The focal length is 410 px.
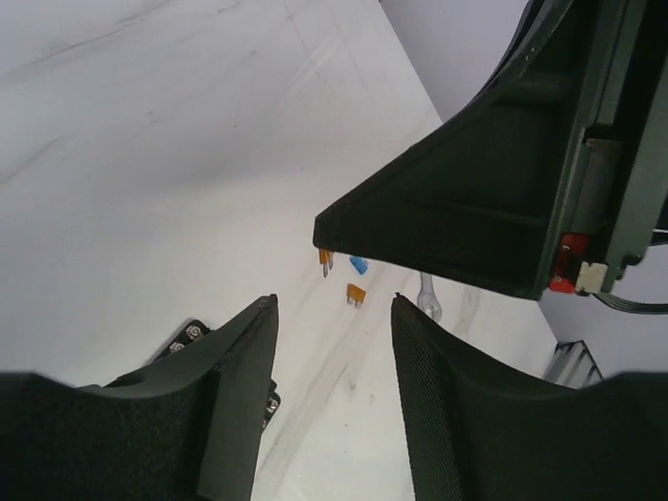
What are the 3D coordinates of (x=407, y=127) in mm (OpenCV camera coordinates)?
(102, -174, 570)

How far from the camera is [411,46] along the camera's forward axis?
2.254 feet

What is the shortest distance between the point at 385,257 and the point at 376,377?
0.239m

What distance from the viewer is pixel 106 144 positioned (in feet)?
0.914

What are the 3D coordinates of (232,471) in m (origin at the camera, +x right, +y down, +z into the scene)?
(-0.023, 0.049, 0.090)

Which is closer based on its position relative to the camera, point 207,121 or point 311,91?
point 207,121

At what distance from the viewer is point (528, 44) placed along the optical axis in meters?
0.112

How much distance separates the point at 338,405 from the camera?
0.321 metres

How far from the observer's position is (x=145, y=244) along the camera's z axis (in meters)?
0.271

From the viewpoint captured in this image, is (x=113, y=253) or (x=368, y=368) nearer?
(x=113, y=253)

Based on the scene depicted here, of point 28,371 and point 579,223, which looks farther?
point 28,371

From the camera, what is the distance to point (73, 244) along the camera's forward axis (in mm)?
242

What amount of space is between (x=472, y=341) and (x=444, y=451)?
423 millimetres

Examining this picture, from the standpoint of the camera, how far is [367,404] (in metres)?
0.340

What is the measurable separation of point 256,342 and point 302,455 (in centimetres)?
21.0

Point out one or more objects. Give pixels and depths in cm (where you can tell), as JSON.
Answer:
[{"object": "blue fuse", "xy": [359, 264]}, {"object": "small wrench", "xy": [427, 300], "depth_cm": 44.0}, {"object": "fuse box", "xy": [190, 336]}]

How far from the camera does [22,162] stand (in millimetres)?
240

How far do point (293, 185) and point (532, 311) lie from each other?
0.422 metres
